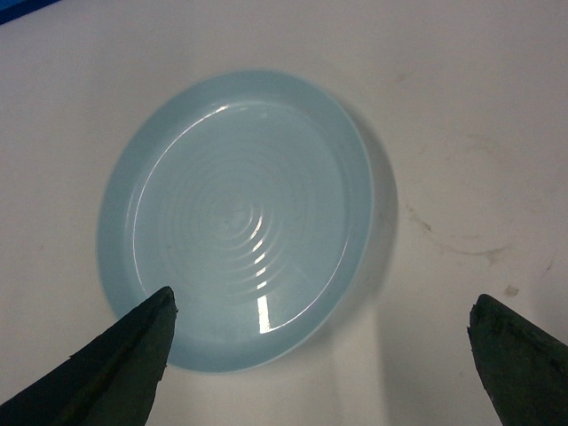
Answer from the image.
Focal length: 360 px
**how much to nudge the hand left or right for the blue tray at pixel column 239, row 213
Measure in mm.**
left: 43

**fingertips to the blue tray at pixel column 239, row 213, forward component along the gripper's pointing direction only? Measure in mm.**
117

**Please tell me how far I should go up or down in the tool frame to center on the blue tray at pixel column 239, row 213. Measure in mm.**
down: 36

